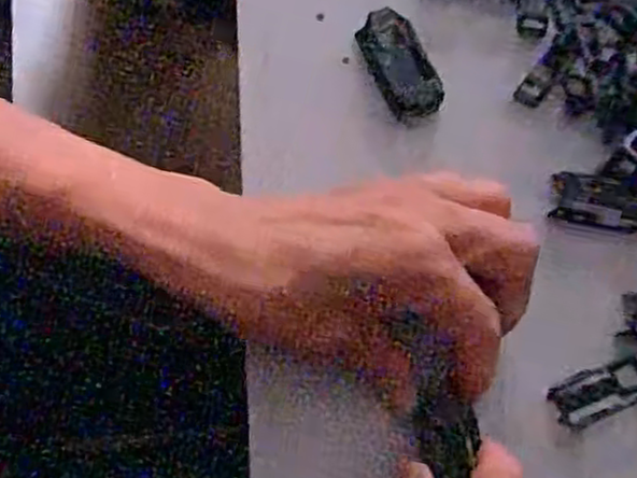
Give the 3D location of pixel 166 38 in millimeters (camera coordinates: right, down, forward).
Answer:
(-129, -170, 659)

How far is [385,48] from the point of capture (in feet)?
1.13

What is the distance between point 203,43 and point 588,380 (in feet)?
1.49

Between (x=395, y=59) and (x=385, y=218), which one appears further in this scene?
(x=395, y=59)

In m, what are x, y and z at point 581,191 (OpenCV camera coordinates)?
(0.110, -0.020, 0.341)

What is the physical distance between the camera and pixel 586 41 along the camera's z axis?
35.7 centimetres

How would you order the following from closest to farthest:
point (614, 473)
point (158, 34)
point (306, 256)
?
point (306, 256), point (614, 473), point (158, 34)

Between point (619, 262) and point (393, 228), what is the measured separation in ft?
0.40

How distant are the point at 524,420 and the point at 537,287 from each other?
5.5 centimetres

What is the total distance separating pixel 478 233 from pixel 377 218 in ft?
0.13

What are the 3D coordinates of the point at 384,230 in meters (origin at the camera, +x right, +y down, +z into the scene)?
(0.022, -0.003, 0.269)

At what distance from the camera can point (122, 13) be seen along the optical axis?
0.65 m

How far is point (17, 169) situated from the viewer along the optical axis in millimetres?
289

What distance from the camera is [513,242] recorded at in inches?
11.51

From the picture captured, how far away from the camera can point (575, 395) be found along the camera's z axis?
329 mm

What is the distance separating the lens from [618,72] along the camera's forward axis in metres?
0.35

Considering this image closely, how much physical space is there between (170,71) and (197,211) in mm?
419

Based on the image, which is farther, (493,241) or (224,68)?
(224,68)

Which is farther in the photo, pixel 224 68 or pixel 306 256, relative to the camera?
pixel 224 68

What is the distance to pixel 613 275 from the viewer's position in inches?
13.31

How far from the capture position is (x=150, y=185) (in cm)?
29.3

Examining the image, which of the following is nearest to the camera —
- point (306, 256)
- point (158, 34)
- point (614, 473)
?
point (306, 256)

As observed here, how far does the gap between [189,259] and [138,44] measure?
0.43m
